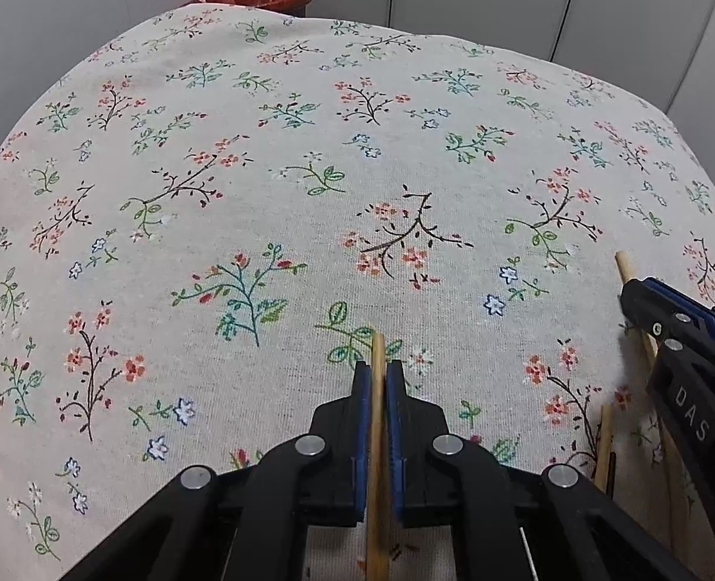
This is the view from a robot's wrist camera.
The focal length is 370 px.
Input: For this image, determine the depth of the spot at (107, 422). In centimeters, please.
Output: 11.3 centimeters
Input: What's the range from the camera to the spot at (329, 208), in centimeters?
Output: 16.7 centimeters
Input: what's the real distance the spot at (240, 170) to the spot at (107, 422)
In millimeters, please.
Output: 137 millimeters
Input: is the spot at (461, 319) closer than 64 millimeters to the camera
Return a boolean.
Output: False
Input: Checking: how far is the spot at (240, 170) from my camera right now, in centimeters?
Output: 18.0 centimeters
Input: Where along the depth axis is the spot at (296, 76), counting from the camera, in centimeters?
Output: 23.4 centimeters
